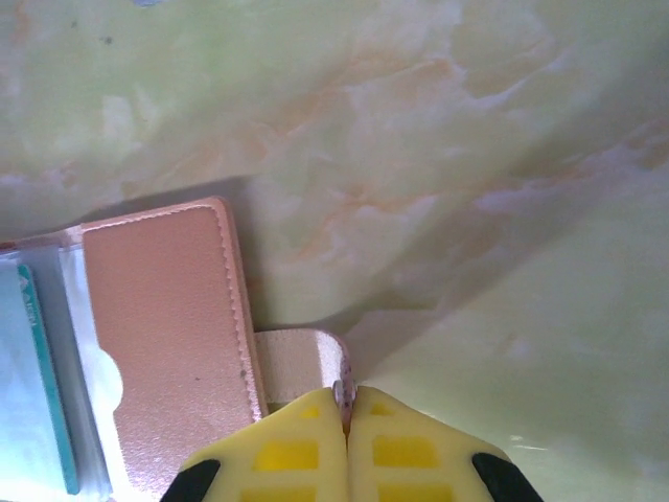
The flat reddish-brown leather-like card holder at (171, 334) sits 12.5 cm from the camera.
The spot at pixel (498, 375) sits 10.2 cm from the camera.
The spot at pixel (182, 46) sits 12.4 cm from the camera.
